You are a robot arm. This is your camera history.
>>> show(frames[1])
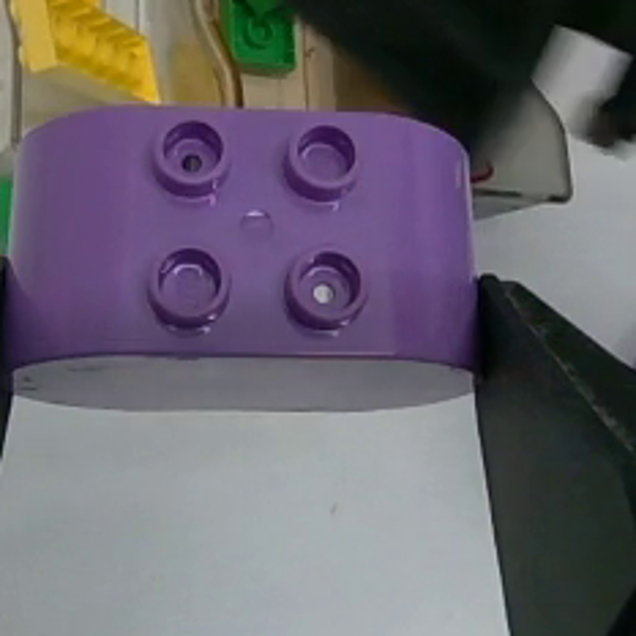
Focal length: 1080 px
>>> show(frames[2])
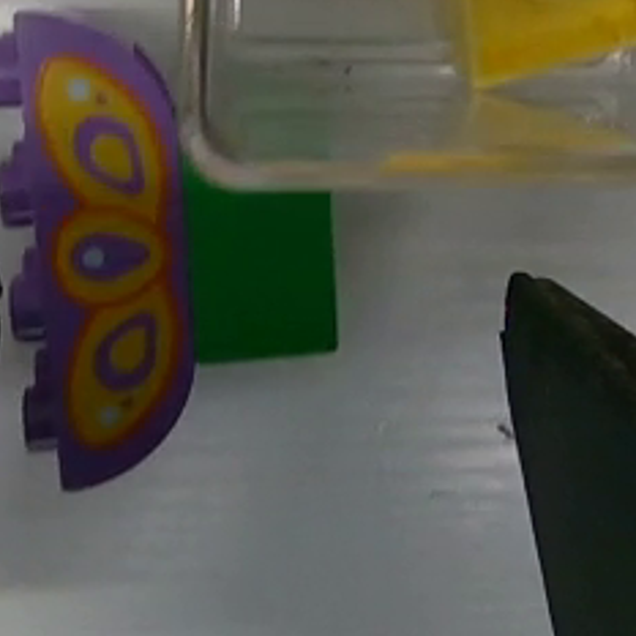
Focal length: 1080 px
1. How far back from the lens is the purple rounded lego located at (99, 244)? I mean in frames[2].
136 mm
